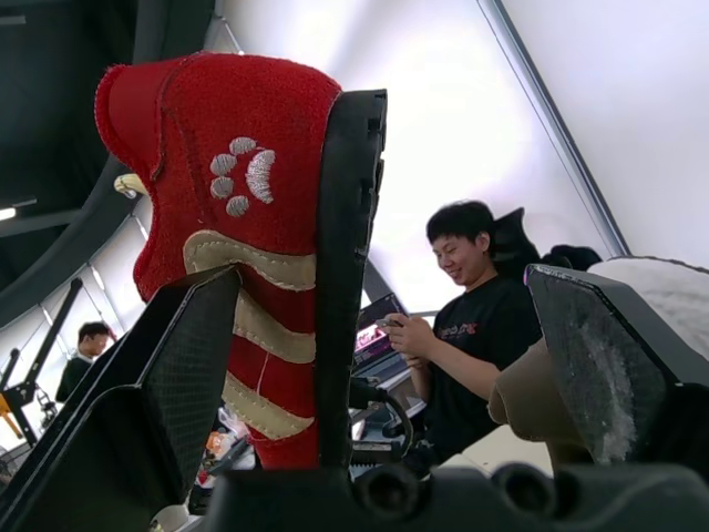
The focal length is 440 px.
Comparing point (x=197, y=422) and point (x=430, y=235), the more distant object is point (x=430, y=235).
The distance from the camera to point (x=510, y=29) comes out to 102.1 centimeters.
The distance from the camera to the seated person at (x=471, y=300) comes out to 98.8 centimeters.
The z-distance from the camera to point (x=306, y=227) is 9.6 centimeters.
